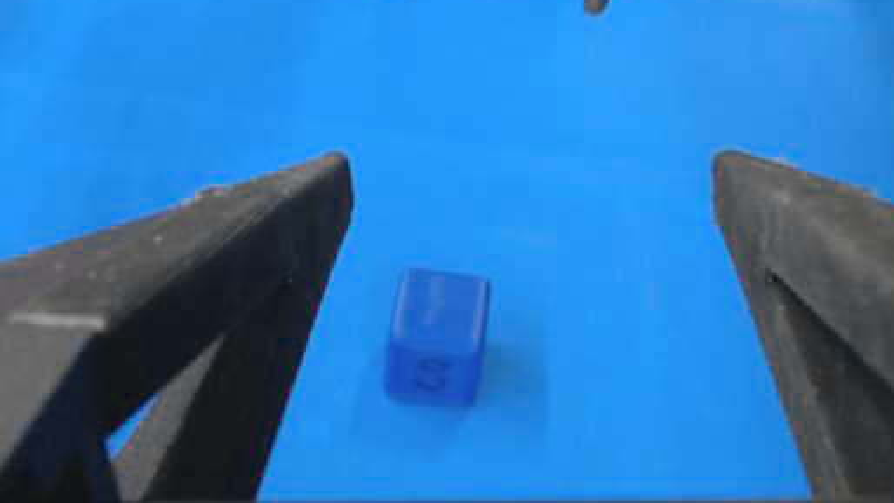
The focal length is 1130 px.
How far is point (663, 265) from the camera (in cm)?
54.3
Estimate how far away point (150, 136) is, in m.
0.555
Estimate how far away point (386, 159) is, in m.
0.570
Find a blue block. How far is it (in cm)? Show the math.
Pixel: (439, 324)
Edge pixels: (429, 402), (444, 272)
Apparent size = √((444 - 429)² + (402 - 272)²) = 131 px
Real size ≈ 5.2 cm
Distance from the camera = focal length × real size / apparent size = 1130 × 5.2 / 131 = 44.9 cm
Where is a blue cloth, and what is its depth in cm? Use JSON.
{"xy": [206, 28], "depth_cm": 63.0}
